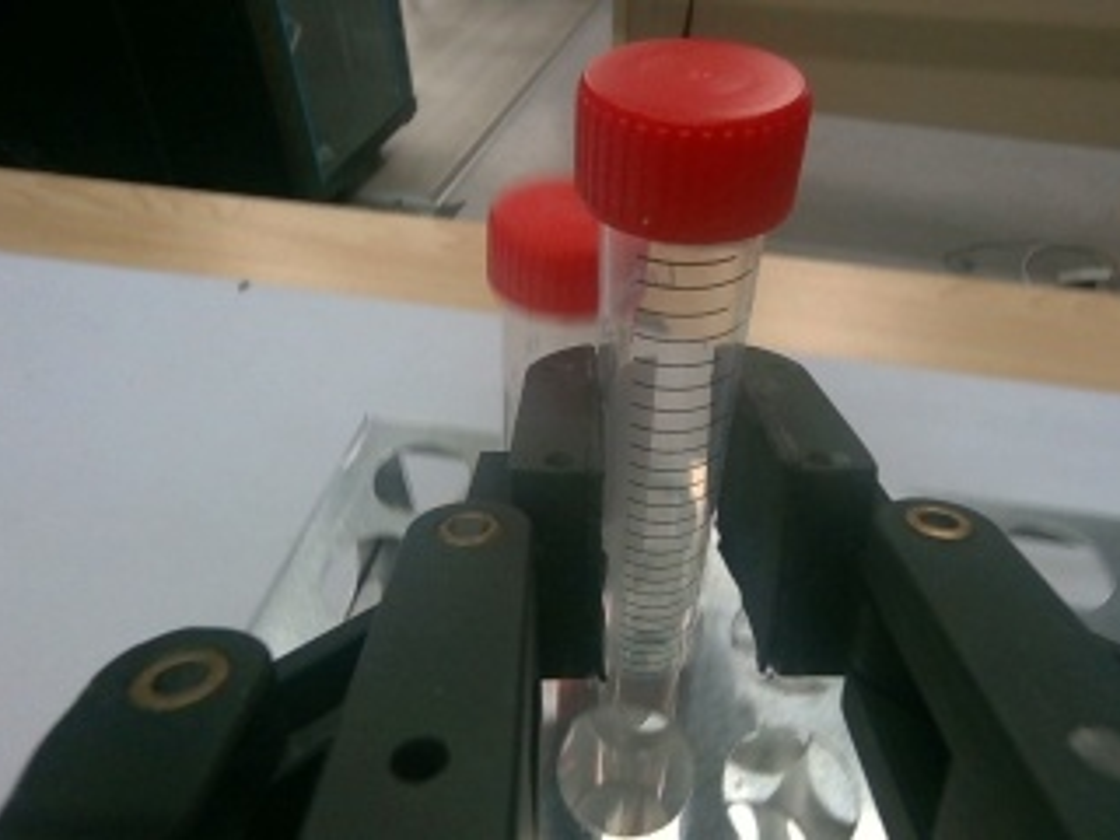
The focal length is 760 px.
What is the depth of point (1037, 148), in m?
2.008
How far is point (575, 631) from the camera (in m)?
0.080
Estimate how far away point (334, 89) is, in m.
1.531
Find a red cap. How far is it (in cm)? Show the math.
Location: (694, 106)
Opposite edges: (579, 141), (803, 141)
Apparent span = 803 - 579 = 224 px
Physical span: about 1.7 cm
Distance from the camera = focal length * physical span / apparent span = 760 * 1.7 / 224 = 5.8 cm
